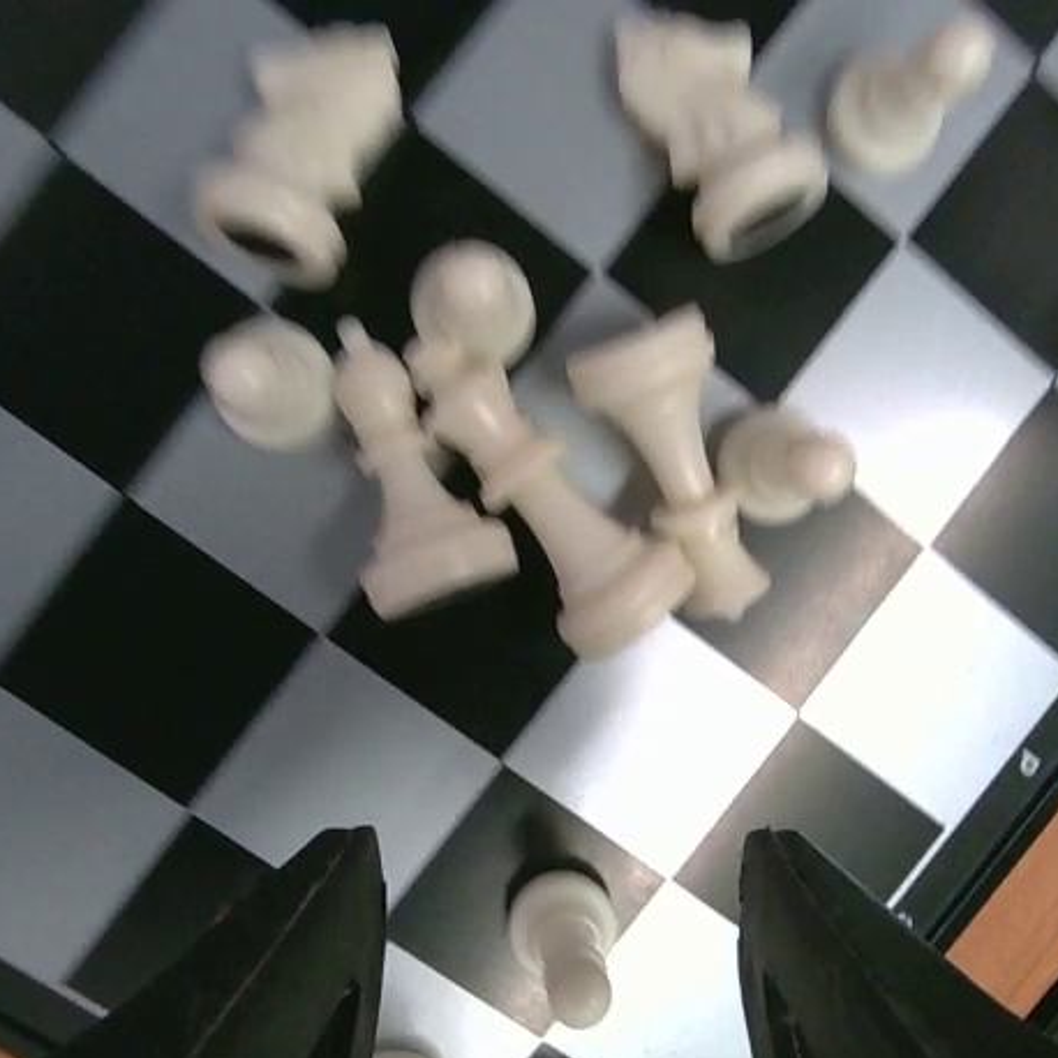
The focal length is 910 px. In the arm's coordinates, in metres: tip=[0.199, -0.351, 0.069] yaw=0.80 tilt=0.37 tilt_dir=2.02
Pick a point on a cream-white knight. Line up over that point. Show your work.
Cream-white knight: pixel (687, 91)
Spot straight below the gripper: (531, 774)
Offset right in the image ≈ 0.019 m
Offset up in the image ≈ 0.092 m
Image right, in the arm's axes = (cos(yaw), sin(yaw)) = (cos(0.80), sin(0.80)) = (0.697, 0.717)
Image up, in the arm's axes = (-sin(yaw), cos(yaw)) = (-0.717, 0.697)
Move = offset right × image right + offset up × image up = 0.019 × (0.697, 0.717) + 0.092 × (-0.717, 0.697) = (-0.053, 0.078) m
Goal = tip + move = (0.199, -0.351) + (-0.053, 0.078) = (0.146, -0.273) m
Length of the move = √((-0.053)² + 0.078²) = 0.094 m
Lined up already (within 0.02 m)? 0.094 ≥ 0.02, so no
